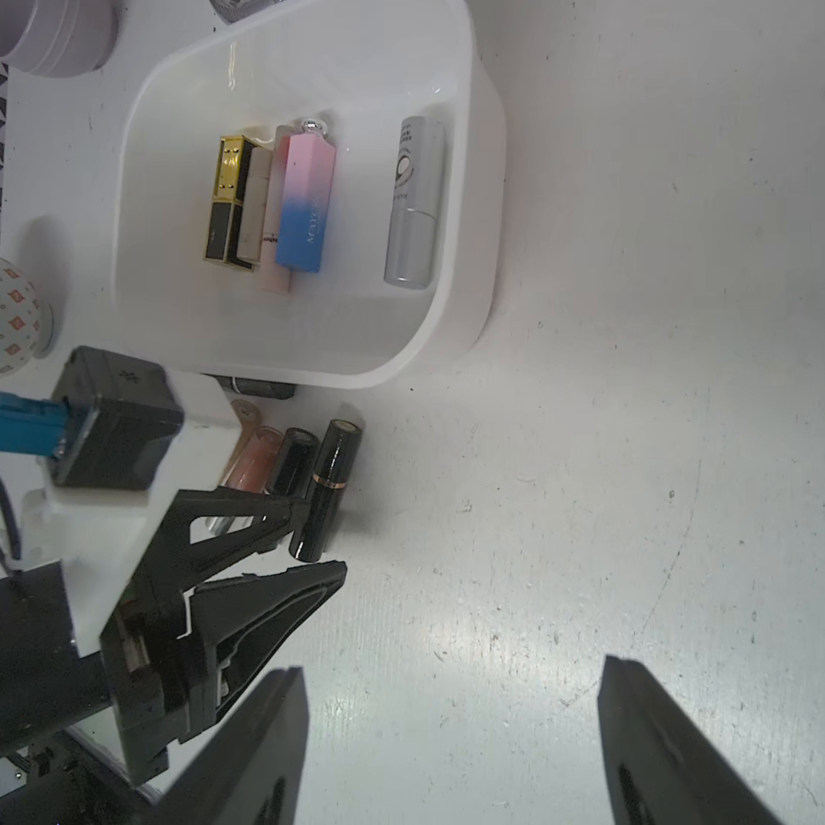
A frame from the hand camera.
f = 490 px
In the camera view, which way is the black lipstick at pixel (333, 473) from the white storage box at pixel (472, 90): left or right?
Answer: Left
Hey, can you tell me whether the gripper is to the left of the gold-and-black lipstick at pixel (227, 198)? True or false?
Answer: False
Up or down: which image direction moves the gripper away from the white storage box at pixel (472, 90)?
Answer: Down
Along the camera's depth axis, is the black lipstick at pixel (333, 473) closer or farther than the white storage box at pixel (472, 90)?
Answer: Farther
Destination is the white storage box at pixel (472, 90). Moving the gold-and-black lipstick at pixel (227, 198) there: closer to the camera or farther from the camera?
Answer: Closer
Determine whether the gold-and-black lipstick at pixel (227, 198) is down or up from the black lipstick at pixel (333, 473) in the image.
Answer: Up
